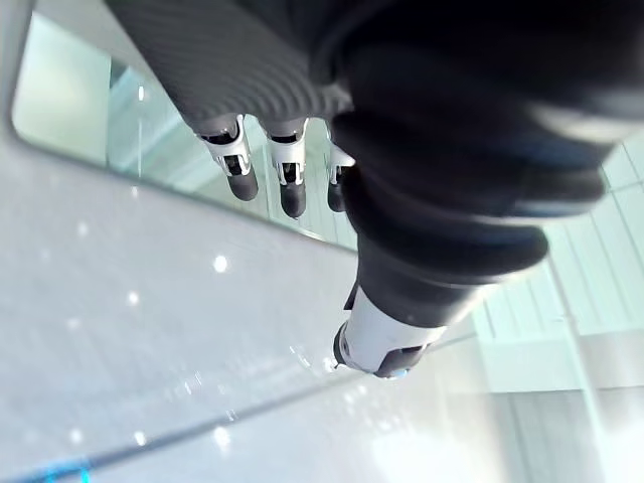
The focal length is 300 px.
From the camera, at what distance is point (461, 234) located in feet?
0.227

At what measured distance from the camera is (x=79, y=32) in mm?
235

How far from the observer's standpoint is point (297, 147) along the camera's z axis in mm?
165

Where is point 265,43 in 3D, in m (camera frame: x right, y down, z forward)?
(-0.013, -0.043, 0.062)

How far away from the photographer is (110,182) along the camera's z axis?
0.754ft

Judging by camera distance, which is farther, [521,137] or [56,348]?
[56,348]

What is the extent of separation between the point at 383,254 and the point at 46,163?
0.247 metres

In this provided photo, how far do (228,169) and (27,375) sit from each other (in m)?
0.152

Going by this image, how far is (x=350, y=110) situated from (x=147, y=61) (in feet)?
0.157

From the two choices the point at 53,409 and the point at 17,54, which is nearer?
the point at 53,409

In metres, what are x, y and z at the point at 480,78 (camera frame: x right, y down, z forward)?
(0.022, -0.026, 0.045)

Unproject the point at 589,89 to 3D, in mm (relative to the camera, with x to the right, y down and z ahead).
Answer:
(37, -23, 43)

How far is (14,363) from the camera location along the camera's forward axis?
156mm

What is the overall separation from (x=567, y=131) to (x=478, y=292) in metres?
0.049

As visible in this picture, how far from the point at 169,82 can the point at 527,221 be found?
8.6cm

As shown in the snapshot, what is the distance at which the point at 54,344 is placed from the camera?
17.2cm

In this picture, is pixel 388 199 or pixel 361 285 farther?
pixel 361 285

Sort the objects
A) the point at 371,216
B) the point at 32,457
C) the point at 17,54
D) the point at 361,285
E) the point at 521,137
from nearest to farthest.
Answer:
the point at 521,137 → the point at 371,216 → the point at 361,285 → the point at 32,457 → the point at 17,54

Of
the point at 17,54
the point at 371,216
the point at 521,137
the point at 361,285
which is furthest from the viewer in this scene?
the point at 17,54

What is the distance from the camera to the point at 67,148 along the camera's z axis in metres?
0.214

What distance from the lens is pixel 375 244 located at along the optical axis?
71 mm

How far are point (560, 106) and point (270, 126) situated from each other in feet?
0.350

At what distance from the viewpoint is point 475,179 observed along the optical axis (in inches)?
2.13
